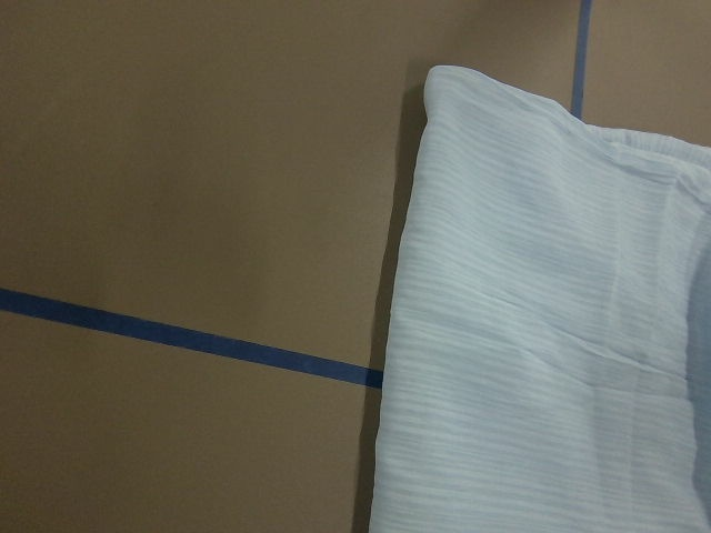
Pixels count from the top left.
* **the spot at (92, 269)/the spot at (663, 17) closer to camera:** the spot at (92, 269)
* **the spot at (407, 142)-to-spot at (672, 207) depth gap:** 66 mm
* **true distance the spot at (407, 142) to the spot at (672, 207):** 223 mm
